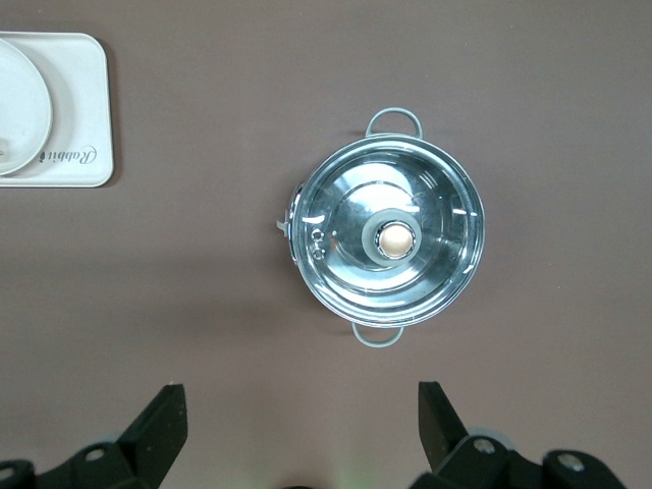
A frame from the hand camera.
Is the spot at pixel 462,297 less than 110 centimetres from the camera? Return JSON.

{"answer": true}

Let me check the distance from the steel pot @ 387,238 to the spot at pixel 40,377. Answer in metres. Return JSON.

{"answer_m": 0.621}

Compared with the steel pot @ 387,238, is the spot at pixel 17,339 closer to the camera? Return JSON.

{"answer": false}

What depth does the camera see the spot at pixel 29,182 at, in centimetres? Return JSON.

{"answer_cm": 60.0}

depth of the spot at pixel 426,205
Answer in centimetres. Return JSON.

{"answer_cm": 56.7}

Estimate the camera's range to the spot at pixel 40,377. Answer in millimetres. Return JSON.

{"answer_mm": 643}

